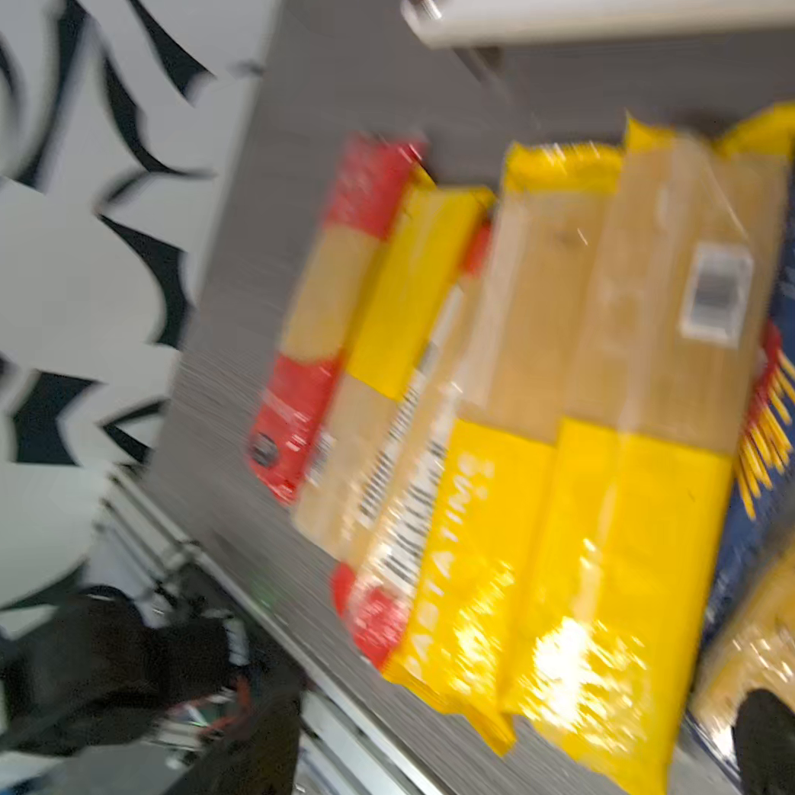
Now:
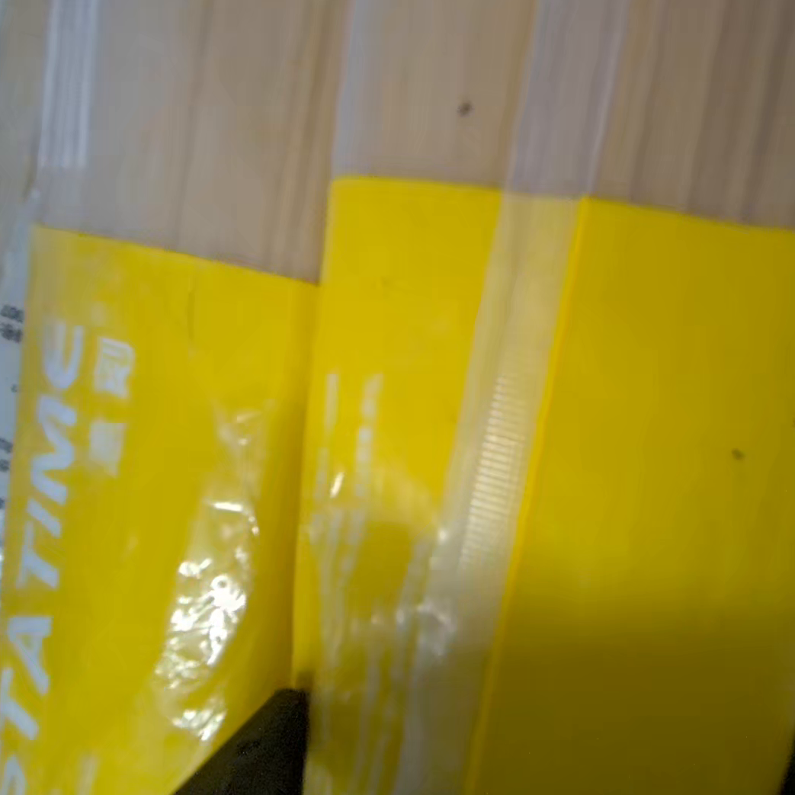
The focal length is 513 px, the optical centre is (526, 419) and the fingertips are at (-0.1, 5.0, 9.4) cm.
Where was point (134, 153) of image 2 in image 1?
[502, 403]
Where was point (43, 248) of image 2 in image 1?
[461, 426]
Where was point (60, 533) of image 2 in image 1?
[461, 523]
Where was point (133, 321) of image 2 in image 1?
[493, 453]
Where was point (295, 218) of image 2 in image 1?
[553, 428]
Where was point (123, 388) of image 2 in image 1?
[490, 475]
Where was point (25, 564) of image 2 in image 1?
[444, 534]
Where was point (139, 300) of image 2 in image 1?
[496, 447]
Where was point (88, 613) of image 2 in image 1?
[475, 550]
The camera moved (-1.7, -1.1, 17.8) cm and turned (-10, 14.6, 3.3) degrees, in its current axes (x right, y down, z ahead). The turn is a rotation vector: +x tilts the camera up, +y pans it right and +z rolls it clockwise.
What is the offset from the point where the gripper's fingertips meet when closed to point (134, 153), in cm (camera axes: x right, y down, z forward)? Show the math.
Match in image 1: (502, 403)
Lens distortion: small
Without the rotation = (502, 403) rotated by (10, -14.6, -3.3) degrees = (360, 314)
Parallax in x = 360 - 134 = 226 px
Pixels from centre = 360 - 526 = -166 px
Depth = (focal length · move right - pixels from centre · move ahead) / parallax = (513 · (-1.7) - (-166) · 17.8) / 226 = (-872.1 - (-2954.8)) / 226 = 2082.7 / 226 = 9.2 cm
Right of the camera ≈ -7.0 cm
Down from the camera ≈ -4.5 cm
Offset = (right, down, depth) - fingertips = (-7.0, -4.5, 9.2) - (-0.1, 5.0, 9.4) = (-6.9, -9.5, -0.2) cm
Between the fingers? no
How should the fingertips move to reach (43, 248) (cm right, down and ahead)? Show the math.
Match in image 1: (461, 426)
Lens distortion: small
Without the rotation = (461, 426) rotated by (10, -14.6, -3.3) degrees = (316, 341)
Parallax in x = 316 - 43 = 273 px
Pixels from centre = 316 - 526 = -210 px
Depth = (focal length · move right - pixels from centre · move ahead) / parallax = (513 · (-1.7) - (-210) · 17.8) / 273 = (-872.1 - (-3738)) / 273 = 2865.9 / 273 = 10.5 cm
Right of the camera ≈ -9.9 cm
Down from the camera ≈ -3.3 cm
Offset = (right, down, depth) - fingertips = (-9.9, -3.3, 10.5) - (-0.1, 5.0, 9.4) = (-9.8, -8.3, 1.1) cm
Between the fingers? no
